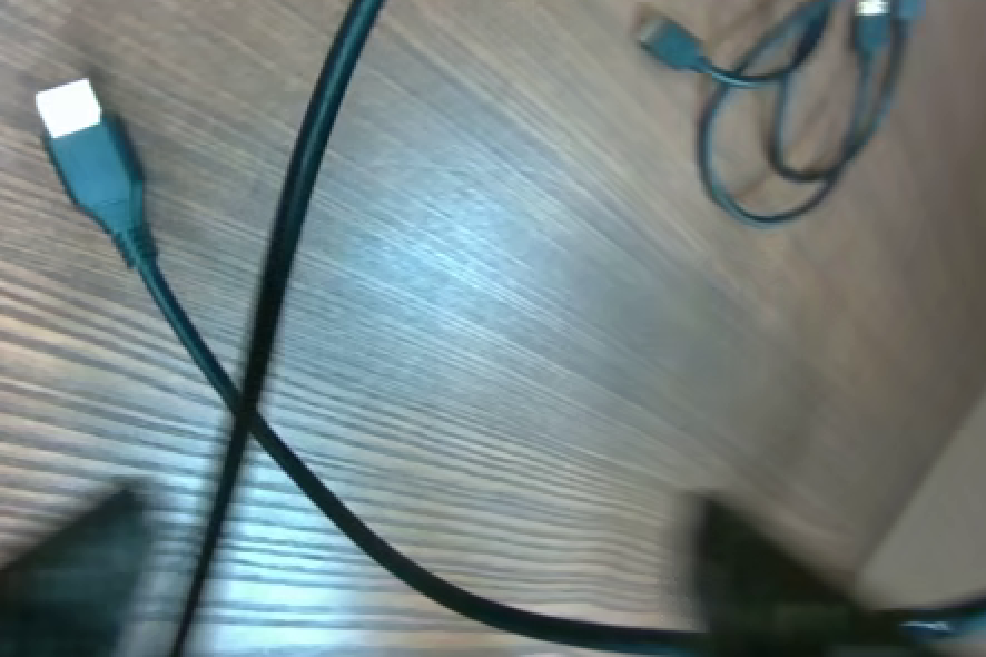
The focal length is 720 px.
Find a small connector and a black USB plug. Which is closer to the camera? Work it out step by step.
Small connector: at (673, 45), depth ≈ 31.2 cm
Black USB plug: at (87, 145), depth ≈ 19.1 cm
Depths: 19.1 < 31.2
Answer: black USB plug
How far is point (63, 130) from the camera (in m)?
0.189
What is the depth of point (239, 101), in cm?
22.1
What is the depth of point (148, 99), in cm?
20.6
